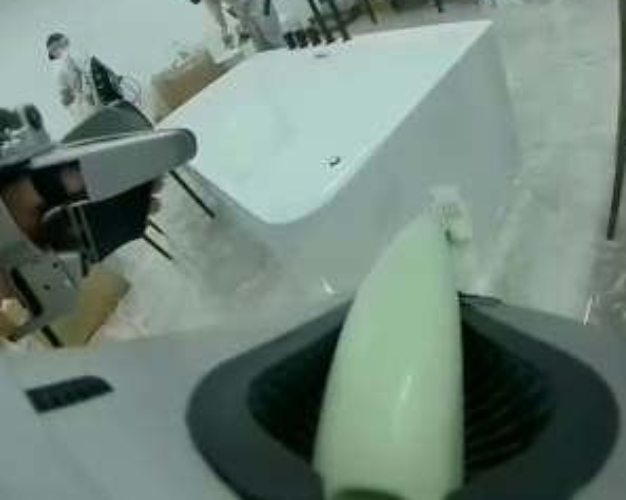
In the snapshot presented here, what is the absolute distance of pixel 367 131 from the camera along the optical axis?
1.817 ft

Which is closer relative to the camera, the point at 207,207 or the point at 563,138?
the point at 563,138

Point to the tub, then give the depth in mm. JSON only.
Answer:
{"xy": [361, 125], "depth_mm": 581}

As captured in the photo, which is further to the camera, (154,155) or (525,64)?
(525,64)

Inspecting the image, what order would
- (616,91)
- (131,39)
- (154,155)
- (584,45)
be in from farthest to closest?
(131,39) > (584,45) > (616,91) > (154,155)

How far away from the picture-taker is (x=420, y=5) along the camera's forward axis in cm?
264.0

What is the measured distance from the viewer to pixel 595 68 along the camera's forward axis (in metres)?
0.922

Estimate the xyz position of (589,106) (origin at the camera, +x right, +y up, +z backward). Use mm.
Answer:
(1092, 505, -870)

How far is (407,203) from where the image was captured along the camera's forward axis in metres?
0.605

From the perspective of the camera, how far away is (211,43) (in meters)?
3.499

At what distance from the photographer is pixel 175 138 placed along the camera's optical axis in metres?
0.223

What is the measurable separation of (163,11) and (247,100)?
332.0 cm

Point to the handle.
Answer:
(395, 401)

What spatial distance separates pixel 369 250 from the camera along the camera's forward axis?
58.8cm

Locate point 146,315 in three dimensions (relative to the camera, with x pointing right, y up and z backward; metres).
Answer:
(-0.837, -0.357, -1.687)

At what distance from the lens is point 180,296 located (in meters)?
1.617

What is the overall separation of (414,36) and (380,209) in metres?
0.586

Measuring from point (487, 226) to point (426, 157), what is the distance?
0.425 metres

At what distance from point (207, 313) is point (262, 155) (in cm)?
92.5
